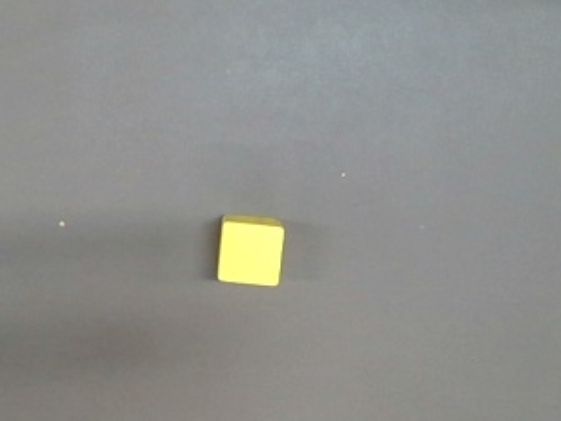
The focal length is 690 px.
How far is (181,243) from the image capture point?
1.972 ft

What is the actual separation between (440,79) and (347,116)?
8.2 cm

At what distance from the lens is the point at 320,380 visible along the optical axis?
629 mm

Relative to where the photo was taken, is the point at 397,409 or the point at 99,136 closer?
the point at 99,136

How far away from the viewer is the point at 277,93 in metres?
0.59

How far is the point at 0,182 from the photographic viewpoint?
580 mm

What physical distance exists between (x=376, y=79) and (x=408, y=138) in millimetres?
57

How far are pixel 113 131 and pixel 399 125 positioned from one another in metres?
0.24

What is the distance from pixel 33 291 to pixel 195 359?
0.16 metres

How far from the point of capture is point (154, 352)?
2.011 feet

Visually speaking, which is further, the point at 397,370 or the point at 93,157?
the point at 397,370

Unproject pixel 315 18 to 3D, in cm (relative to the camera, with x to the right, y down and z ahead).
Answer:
(2.7, -15.8, 58.4)

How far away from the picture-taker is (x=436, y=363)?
63.5 centimetres

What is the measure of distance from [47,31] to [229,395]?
14.06 inches

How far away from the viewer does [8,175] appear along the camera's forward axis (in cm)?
58.0

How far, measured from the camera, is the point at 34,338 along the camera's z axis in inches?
23.70

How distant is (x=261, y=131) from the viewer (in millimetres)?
593

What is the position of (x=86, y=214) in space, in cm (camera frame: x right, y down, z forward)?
(-17.0, 0.4, 59.1)

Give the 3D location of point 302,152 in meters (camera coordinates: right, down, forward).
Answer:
(0.018, -0.049, 0.598)

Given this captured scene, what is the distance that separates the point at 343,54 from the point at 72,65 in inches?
8.94
